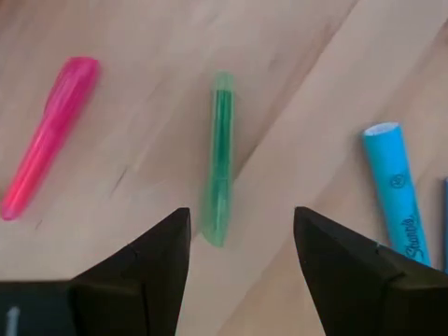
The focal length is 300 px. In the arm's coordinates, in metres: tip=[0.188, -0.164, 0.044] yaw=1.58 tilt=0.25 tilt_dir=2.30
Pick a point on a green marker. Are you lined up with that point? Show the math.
Green marker: pixel (221, 156)
Where the gripper would land: (217, 187)
Gap right in the image ≈ 0.002 m
Gap up in the image ≈ 0.017 m
Image right, in the arm's axes = (cos(yaw), sin(yaw)) = (cos(1.58), sin(1.58)) = (-0.009, 1.000)
Image up, in the arm's axes = (-sin(yaw), cos(yaw)) = (-1.000, -0.009)
Move = gap right × image right + gap up × image up = 0.002 × (-0.009, 1.000) + 0.017 × (-1.000, -0.009) = (-0.017, 0.002) m
Target = tip + move = (0.188, -0.164) + (-0.017, 0.002) = (0.171, -0.162) m
Length of the move = √((-0.017)² + 0.002²) = 0.017 m
Lined up (within 0.02 m)? 0.017 < 0.02, so yes
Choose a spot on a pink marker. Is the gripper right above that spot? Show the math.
Pink marker: pixel (48, 135)
Where the gripper would land: (217, 187)
Gap right in the image ≈ -0.082 m
Gap up in the image ≈ 0.029 m
Image right, in the arm's axes = (cos(yaw), sin(yaw)) = (cos(1.58), sin(1.58)) = (-0.009, 1.000)
Image up, in the arm's axes = (-sin(yaw), cos(yaw)) = (-1.000, -0.009)
Move = gap right × image right + gap up × image up = -0.082 × (-0.009, 1.000) + 0.029 × (-1.000, -0.009) = (-0.028, -0.082) m
Target = tip + move = (0.188, -0.164) + (-0.028, -0.082) = (0.160, -0.246) m
Length of the move = √((-0.028)² + (-0.082)²) = 0.087 m
Lined up (within 0.02 m)? 0.087 ≥ 0.02, so no
